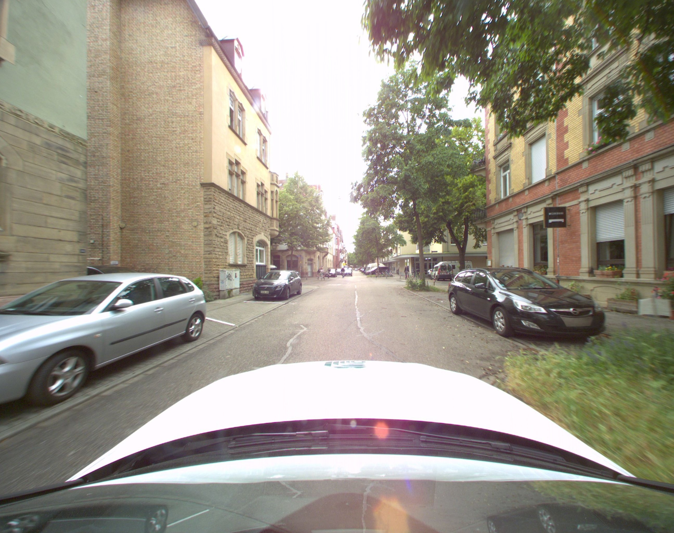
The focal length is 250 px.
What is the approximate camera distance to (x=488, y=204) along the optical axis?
51.8 ft

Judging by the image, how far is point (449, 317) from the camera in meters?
7.54

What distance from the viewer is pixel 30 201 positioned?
5195mm

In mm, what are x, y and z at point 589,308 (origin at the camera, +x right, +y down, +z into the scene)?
(4679, 800, 4760)

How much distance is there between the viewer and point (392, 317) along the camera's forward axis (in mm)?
7525

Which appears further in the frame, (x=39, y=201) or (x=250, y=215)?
(x=250, y=215)

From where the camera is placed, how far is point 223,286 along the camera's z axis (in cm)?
1192

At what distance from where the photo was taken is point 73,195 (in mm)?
6025

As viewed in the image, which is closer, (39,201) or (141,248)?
(39,201)

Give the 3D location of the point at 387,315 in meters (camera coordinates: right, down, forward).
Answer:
(1.40, 1.54, 7.77)

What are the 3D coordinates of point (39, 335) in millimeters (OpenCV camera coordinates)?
(-3339, 765, 2785)

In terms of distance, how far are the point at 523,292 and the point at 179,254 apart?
13.3 metres

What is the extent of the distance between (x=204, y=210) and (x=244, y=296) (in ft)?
15.1

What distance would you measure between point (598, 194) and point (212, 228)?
15.1 metres

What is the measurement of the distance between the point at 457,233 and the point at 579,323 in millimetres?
30159

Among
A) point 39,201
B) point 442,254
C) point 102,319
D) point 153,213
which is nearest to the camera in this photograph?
point 102,319

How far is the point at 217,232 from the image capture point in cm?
1223

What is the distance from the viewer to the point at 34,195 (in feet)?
17.3

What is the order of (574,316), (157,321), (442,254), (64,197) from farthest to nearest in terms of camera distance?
(442,254) > (64,197) > (574,316) > (157,321)

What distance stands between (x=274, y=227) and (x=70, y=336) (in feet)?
57.7

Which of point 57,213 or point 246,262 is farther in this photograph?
point 246,262

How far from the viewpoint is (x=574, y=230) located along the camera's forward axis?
30.9 feet

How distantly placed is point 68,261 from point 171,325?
11.8ft
